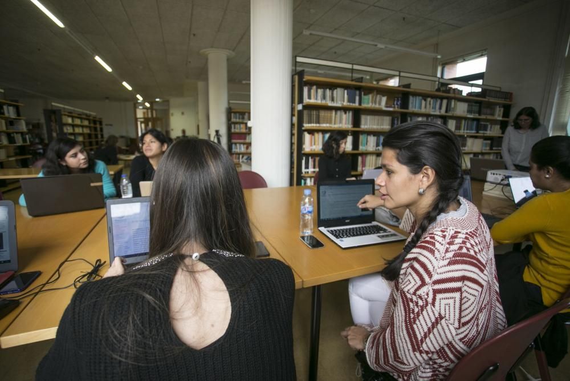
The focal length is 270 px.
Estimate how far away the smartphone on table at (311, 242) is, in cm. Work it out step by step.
Opposite edges: (299, 237), (323, 246)
Actual size ≈ 13.3 cm
Apparent size = √((323 − 299)² + (246 − 237)²) = 26 px
Distance from the camera = focal length × actual size ÷ apparent size = 270 × 13.3 ÷ 26 = 138.1 cm
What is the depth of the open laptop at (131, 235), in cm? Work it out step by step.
Opposite edges: (129, 197), (129, 265)
Actual size ≈ 28.0 cm
Apparent size = 265 − 197 = 68 px
Distance from the camera = focal length × actual size ÷ apparent size = 270 × 28.0 ÷ 68 = 111.2 cm
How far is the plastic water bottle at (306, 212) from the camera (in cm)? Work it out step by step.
Opposite edges: (306, 188), (305, 236)
Actual size ≈ 28.0 cm
Apparent size = √((306 − 305)² + (236 − 188)²) = 48 px
Distance from the camera = focal length × actual size ÷ apparent size = 270 × 28.0 ÷ 48 = 157.5 cm
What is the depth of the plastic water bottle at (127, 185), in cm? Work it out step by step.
Opposite edges: (124, 173), (127, 198)
Actual size ≈ 22.3 cm
Apparent size = √((127 − 124)² + (198 − 173)²) = 25 px
Distance from the camera = focal length × actual size ÷ apparent size = 270 × 22.3 ÷ 25 = 240.8 cm
